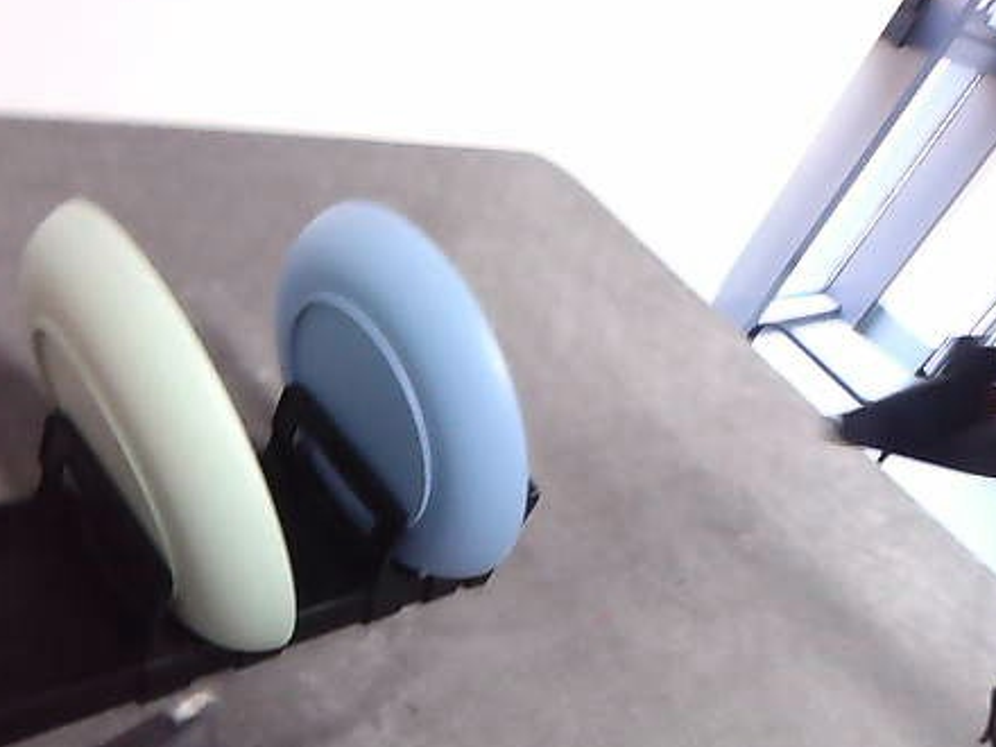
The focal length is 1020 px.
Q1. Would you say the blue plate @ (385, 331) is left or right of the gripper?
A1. left

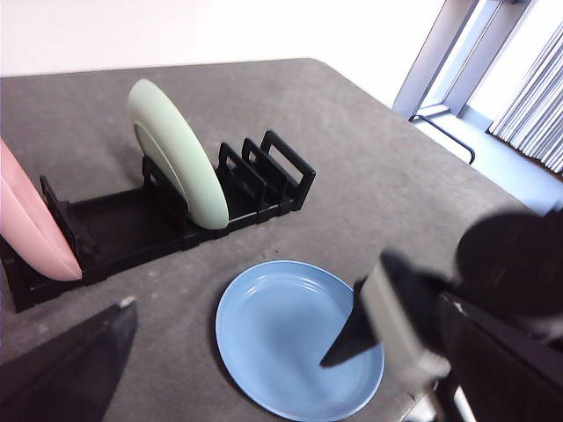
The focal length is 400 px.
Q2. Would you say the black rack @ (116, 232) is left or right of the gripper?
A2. left

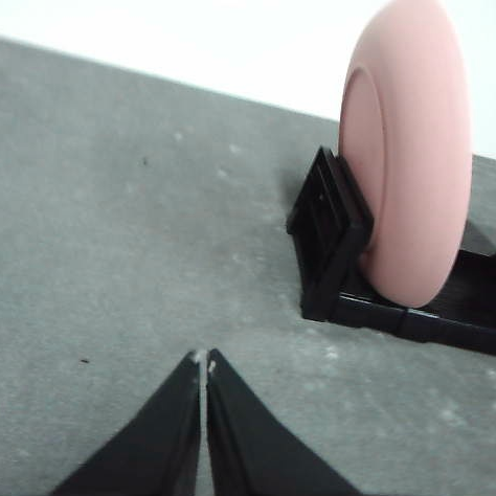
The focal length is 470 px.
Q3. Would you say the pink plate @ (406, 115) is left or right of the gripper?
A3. right

